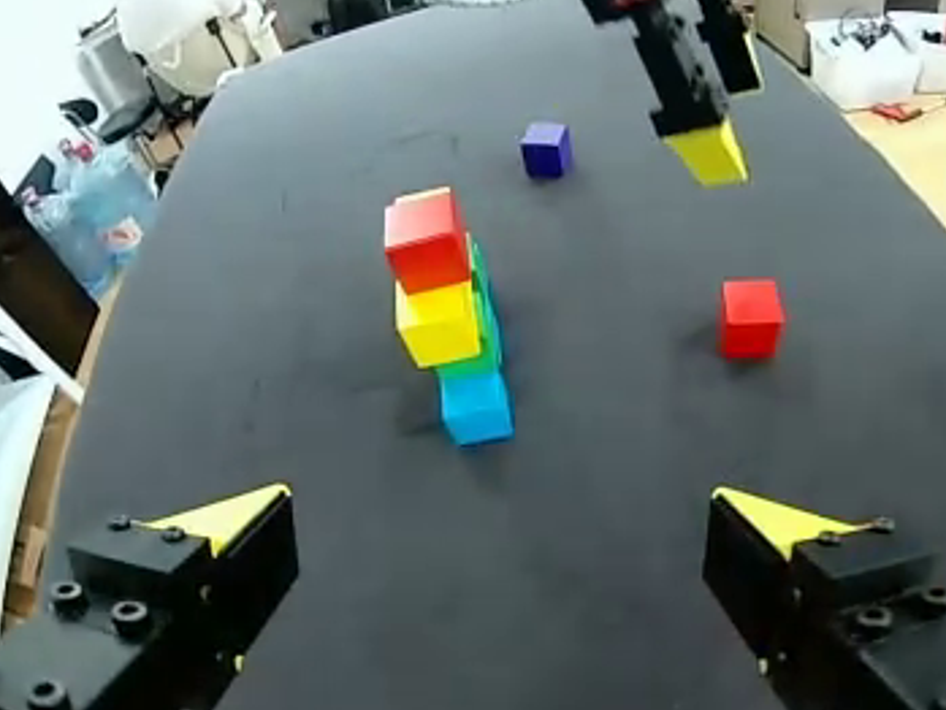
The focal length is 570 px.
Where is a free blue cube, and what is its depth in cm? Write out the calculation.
Pixel: (475, 399)
Endpoints: (441, 412), (508, 402)
Apparent span = √((508 − 441)² + (412 − 402)²) = 68 px
Actual span ≈ 3.4 cm
Distance from the camera = focal length × actual span ÷ apparent span = 570 × 3.4 ÷ 68 = 28.5 cm
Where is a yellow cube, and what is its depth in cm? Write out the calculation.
Pixel: (437, 318)
Endpoints: (397, 327), (478, 323)
Apparent span = √((478 − 397)² + (327 − 323)²) = 81 px
Actual span ≈ 3.5 cm
Distance from the camera = focal length × actual span ÷ apparent span = 570 × 3.5 ÷ 81 = 24.6 cm
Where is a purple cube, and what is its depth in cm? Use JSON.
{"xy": [546, 153], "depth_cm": 41.9}
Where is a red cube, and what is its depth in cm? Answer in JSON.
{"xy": [752, 318], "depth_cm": 27.9}
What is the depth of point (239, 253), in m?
0.455
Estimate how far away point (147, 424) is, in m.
0.347
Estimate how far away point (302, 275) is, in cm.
41.7
